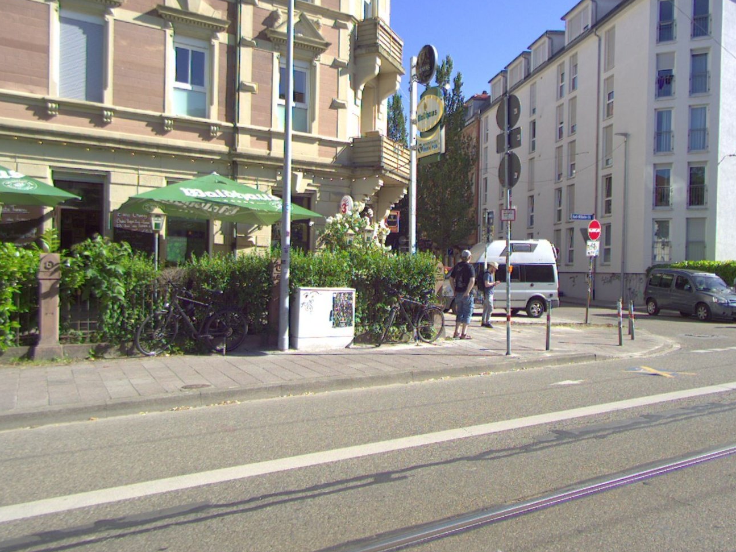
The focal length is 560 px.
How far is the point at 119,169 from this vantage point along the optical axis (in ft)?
45.4

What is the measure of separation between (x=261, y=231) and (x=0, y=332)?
27.7 feet

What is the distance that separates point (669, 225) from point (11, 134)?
92.4ft

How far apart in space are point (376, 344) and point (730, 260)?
20.3 m

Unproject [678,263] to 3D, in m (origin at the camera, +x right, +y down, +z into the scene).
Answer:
(14.51, -0.56, 26.30)

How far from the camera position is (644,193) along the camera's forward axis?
28806mm

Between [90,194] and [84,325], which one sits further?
[90,194]

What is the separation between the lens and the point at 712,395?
689 centimetres

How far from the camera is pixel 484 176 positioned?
50423mm

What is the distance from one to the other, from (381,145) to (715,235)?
796 inches

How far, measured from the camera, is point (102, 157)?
13.6 meters

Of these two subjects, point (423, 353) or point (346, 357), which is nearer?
point (346, 357)

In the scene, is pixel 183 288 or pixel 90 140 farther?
pixel 90 140

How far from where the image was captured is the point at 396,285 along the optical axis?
36.2 feet

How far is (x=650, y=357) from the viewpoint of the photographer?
985cm

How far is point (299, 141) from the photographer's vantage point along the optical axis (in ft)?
53.0

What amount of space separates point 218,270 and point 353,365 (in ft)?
9.54

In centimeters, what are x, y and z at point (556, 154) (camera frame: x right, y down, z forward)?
(1271, -791, 3789)

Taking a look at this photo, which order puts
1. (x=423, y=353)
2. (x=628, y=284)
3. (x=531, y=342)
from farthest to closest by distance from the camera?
(x=628, y=284) > (x=531, y=342) > (x=423, y=353)

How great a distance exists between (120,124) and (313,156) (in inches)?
206

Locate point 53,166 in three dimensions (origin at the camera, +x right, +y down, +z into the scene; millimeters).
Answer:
(-7455, -2490, 13161)

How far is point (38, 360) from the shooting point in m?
7.80

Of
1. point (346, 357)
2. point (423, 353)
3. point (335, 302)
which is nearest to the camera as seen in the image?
point (346, 357)
